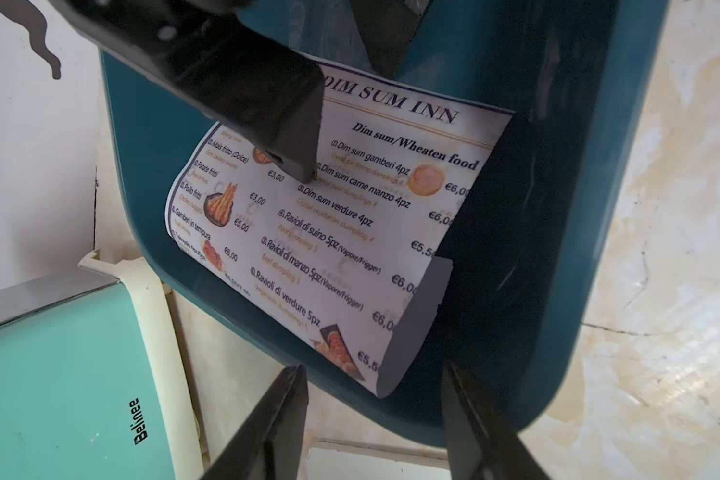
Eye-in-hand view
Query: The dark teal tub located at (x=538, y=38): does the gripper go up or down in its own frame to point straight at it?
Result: up
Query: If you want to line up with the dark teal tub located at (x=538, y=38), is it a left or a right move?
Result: right
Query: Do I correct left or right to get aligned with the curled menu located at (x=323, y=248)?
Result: left
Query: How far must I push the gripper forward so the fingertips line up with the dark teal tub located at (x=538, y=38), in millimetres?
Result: around 76 mm
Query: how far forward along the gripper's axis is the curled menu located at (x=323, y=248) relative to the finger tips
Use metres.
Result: around 0.039 m
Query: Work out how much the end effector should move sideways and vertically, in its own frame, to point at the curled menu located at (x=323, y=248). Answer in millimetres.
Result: 17 mm left; 20 mm up
